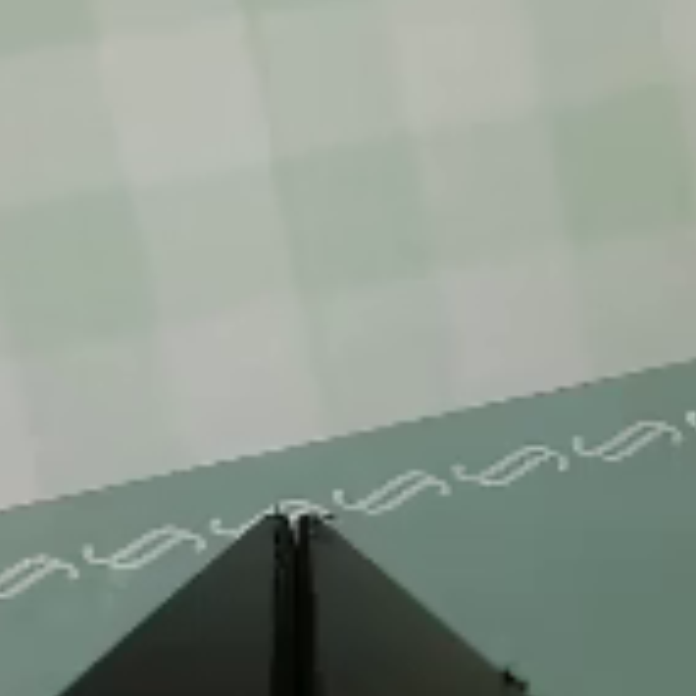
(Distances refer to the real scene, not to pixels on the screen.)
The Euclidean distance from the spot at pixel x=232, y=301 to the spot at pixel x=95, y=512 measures 68 mm.
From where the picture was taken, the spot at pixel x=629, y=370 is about 339 mm away.
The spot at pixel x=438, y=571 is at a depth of 329 mm.
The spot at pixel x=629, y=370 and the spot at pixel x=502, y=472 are 47 mm apart.
